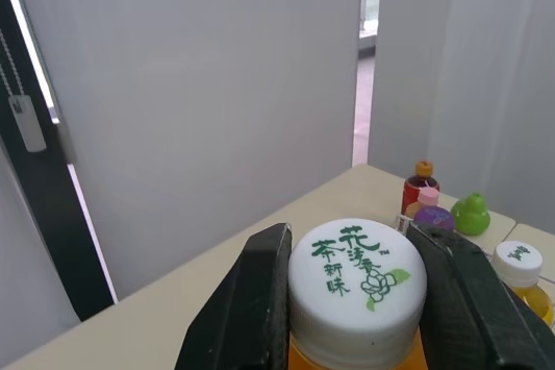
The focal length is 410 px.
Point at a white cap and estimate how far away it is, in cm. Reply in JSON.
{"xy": [357, 273], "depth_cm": 8.3}
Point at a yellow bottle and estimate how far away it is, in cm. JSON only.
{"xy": [371, 296], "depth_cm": 7.9}
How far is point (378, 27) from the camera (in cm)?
102.9
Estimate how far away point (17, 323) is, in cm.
65.5
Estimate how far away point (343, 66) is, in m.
0.978
